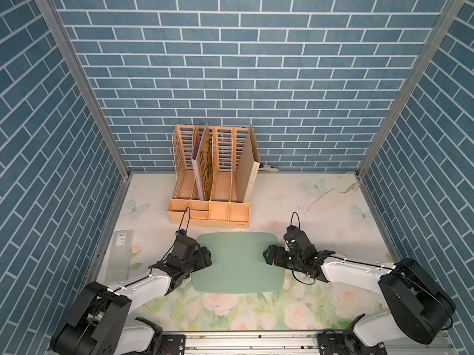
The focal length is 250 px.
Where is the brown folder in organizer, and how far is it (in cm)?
(203, 175), 95.9 cm
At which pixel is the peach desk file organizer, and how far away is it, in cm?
(212, 178), 106.2 cm
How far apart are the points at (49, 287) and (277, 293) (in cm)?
72.6
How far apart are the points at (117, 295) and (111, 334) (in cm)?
6.6
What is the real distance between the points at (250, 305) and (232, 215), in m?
0.365
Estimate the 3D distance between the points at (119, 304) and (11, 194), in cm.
44.2
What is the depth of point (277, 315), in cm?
81.9
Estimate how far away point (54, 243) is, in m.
0.777
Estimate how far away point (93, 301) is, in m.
0.449
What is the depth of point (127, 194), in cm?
115.7
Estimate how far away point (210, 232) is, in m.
1.013
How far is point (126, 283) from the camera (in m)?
0.519
